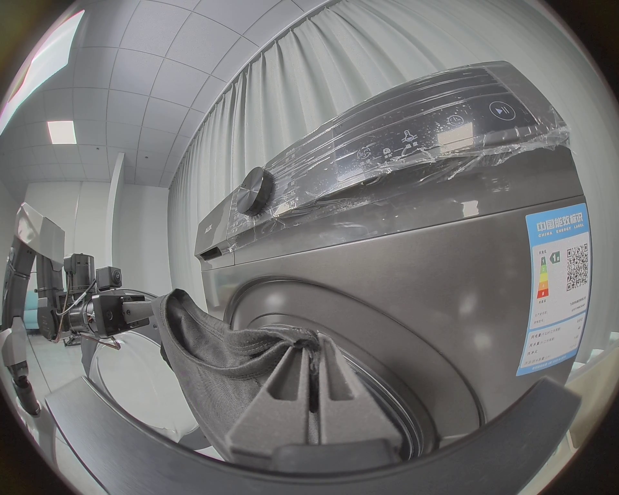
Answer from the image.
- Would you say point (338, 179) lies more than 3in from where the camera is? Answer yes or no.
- Yes.
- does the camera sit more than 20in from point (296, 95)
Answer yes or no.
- Yes.
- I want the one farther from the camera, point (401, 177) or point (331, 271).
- Point (331, 271).
